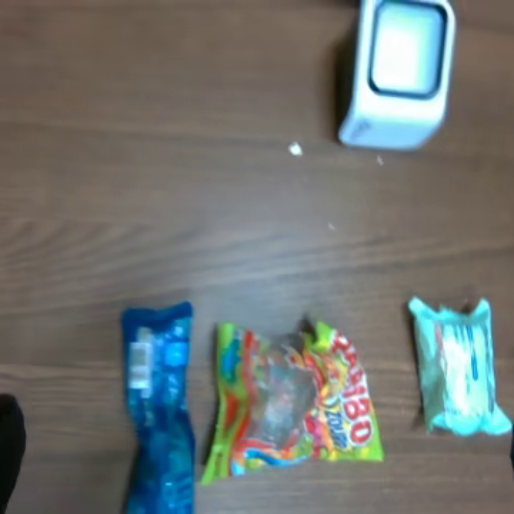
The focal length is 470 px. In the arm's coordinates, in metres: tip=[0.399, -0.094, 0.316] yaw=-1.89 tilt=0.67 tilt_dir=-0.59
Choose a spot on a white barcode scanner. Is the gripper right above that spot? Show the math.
White barcode scanner: pixel (397, 87)
Spot straight below the gripper: (185, 363)
Error right in the picture ~ 0.176 m
Error up in the picture ~ 0.241 m
Picture right, in the arm's axes = (cos(yaw), sin(yaw)) = (cos(-1.89), sin(-1.89)) = (-0.314, -0.949)
Picture up, in the arm's axes = (-sin(yaw), cos(yaw)) = (0.949, -0.314)
Move = error right * picture right + error up * picture up = 0.176 * (-0.314, -0.949) + 0.241 * (0.949, -0.314) = (0.173, -0.243) m
Goal = tip + move = (0.399, -0.094) + (0.173, -0.243) = (0.572, -0.337) m
Length of the move = sqrt(0.173**2 + (-0.243)**2) = 0.298 m
Lined up (within 0.02 m)? 0.298 >= 0.02, so no
